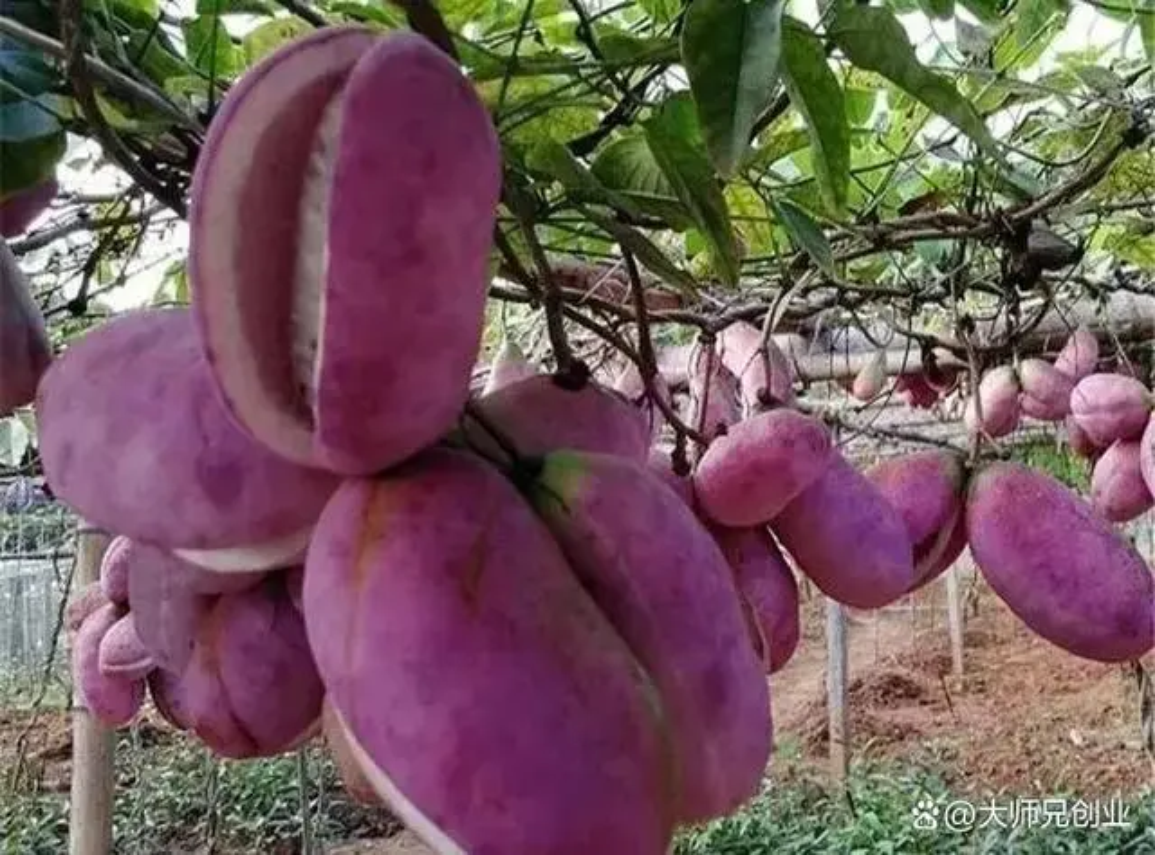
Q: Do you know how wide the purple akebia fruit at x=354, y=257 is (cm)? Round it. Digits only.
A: 7
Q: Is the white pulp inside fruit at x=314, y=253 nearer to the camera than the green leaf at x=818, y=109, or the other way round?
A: white pulp inside fruit
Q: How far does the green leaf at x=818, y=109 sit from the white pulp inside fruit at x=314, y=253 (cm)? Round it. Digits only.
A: 26
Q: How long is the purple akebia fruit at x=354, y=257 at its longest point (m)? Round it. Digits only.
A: 0.10
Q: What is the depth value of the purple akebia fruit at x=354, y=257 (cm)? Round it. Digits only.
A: 48
